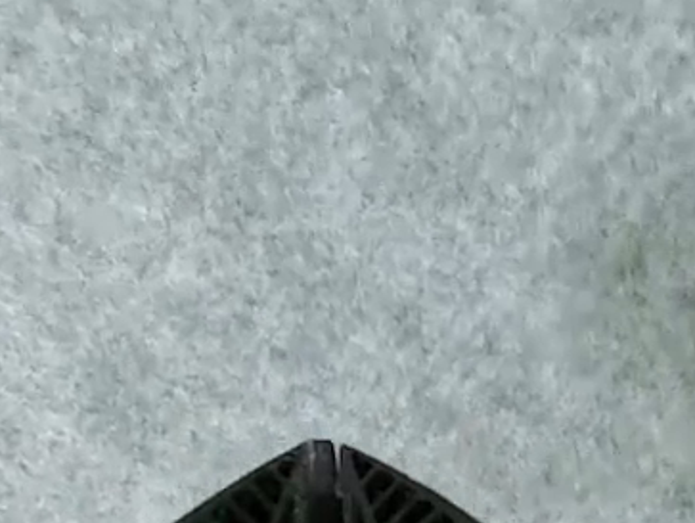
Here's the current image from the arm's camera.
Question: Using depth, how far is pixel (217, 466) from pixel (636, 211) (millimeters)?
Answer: Roughly 129 millimeters in a straight line.

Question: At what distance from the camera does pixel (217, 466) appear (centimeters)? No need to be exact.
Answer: Around 24 centimeters.

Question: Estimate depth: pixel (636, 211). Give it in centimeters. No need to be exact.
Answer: Somewhere near 21 centimeters.

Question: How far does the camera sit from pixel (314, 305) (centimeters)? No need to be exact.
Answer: 22 centimeters, roughly.

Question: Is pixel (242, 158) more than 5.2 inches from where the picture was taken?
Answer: yes

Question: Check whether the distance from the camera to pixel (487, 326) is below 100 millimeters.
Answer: no

